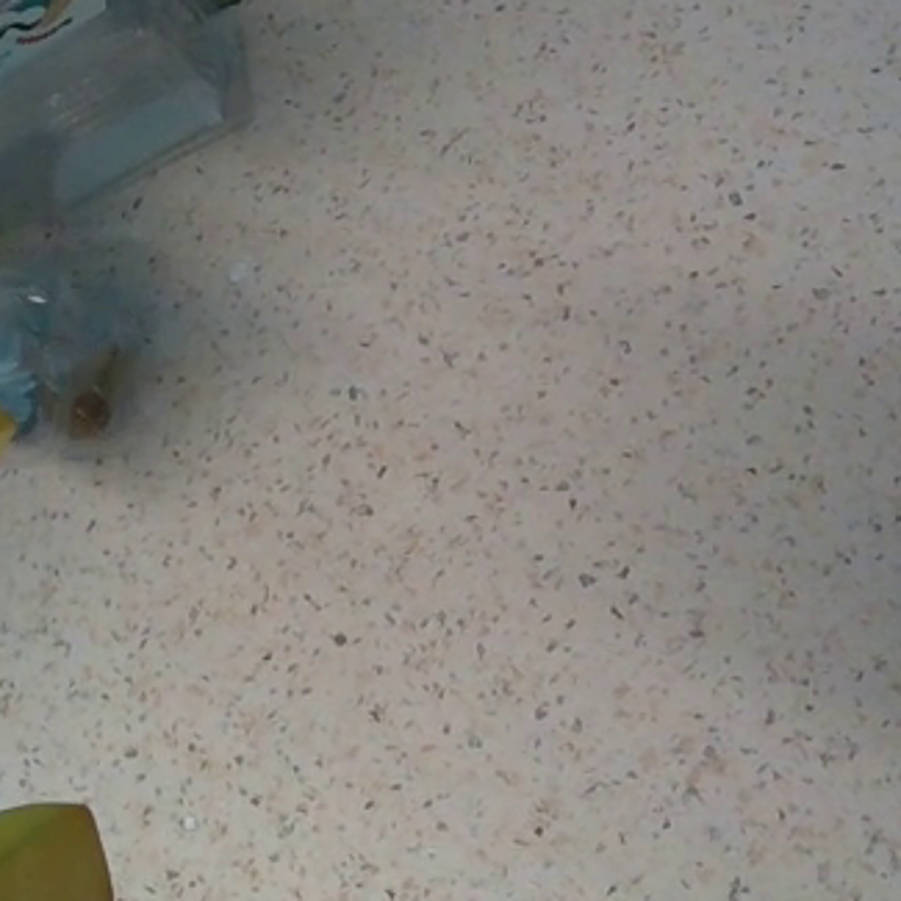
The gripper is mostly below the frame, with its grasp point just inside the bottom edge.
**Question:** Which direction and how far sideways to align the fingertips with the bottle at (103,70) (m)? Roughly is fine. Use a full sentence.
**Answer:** The side-to-side move that centers the gripper on the bottle at (103,70) is 0.15 metres to the left.

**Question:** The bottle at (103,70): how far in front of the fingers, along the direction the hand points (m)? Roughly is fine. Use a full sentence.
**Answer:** To be level with the bottle at (103,70), the gripper must still advance 0.30 metres.

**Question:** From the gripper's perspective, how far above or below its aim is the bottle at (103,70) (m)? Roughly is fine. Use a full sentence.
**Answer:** In the wrist camera image, the vertical offset of the bottle at (103,70) from the gripper's pointing line is 0.03 metres up.

